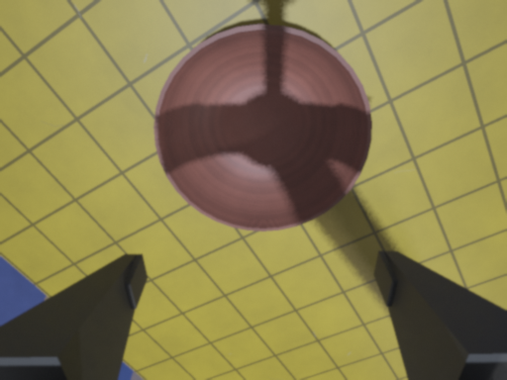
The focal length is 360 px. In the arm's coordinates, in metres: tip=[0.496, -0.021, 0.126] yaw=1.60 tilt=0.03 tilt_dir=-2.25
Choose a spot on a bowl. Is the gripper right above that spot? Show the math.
Bowl: at (262, 128)
Where the gripper would land: (262, 121)
Gap right in the picture ≈ 0.000 m
Gap up in the picture ≈ -0.006 m
Picture right, in the arm's axes = (cos(yaw), sin(yaw)) = (cos(1.60), sin(1.60)) = (-0.029, 1.000)
Picture up, in the arm's axes = (-sin(yaw), cos(yaw)) = (-1.000, -0.029)
Move = gap right × picture right + gap up × picture up = 0.000 × (-0.029, 1.000) + (-0.006) × (-1.000, -0.029) = (0.006, 0.000) m
Goal = tip + move = (0.496, -0.021) + (0.006, 0.000) = (0.502, -0.021) m
Distance to move = √(0.006² + 0.000²) = 0.006 m
Lined up (within 0.02 m)? 0.006 < 0.02, so yes
